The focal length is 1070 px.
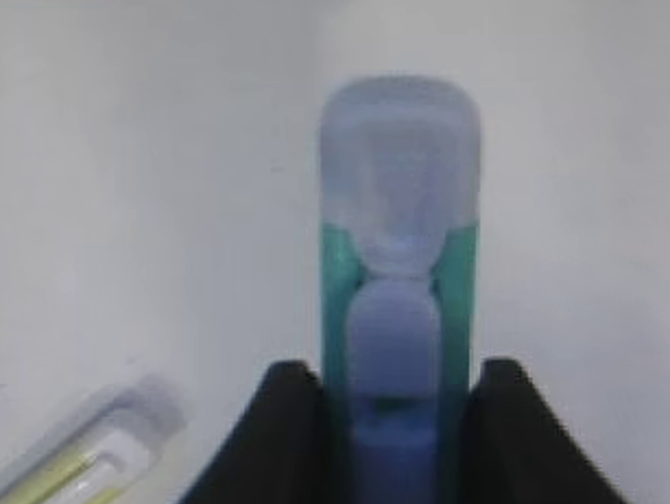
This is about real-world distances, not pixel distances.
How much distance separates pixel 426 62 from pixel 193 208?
5.9 centimetres

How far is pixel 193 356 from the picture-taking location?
0.244 metres

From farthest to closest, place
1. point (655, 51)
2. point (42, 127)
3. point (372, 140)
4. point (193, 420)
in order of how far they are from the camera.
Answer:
point (193, 420), point (42, 127), point (655, 51), point (372, 140)

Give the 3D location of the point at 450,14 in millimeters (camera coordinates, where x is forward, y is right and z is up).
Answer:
(206, 23, 47)

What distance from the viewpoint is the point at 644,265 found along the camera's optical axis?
8.74 inches

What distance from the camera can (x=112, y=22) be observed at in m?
0.216

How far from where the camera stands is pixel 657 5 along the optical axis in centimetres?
20.1

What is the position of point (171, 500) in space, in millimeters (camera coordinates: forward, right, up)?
(260, -38, -58)

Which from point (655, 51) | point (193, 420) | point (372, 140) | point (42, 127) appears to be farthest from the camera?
point (193, 420)

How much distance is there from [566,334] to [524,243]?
2.3 centimetres

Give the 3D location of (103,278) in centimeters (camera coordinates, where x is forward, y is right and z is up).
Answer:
(23.9, -5.0, -0.5)

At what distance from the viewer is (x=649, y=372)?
231 mm

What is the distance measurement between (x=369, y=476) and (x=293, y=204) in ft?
0.412

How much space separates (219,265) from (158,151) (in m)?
0.028

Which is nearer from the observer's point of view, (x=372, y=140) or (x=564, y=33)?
(x=372, y=140)

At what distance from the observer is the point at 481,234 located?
0.735 ft

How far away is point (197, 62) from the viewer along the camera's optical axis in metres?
0.217

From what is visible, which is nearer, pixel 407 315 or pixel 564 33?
pixel 407 315

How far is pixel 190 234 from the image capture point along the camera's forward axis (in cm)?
23.2

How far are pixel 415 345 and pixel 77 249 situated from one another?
152mm

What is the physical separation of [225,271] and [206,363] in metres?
0.023

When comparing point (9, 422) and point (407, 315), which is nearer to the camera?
point (407, 315)

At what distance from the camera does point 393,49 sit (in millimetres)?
211
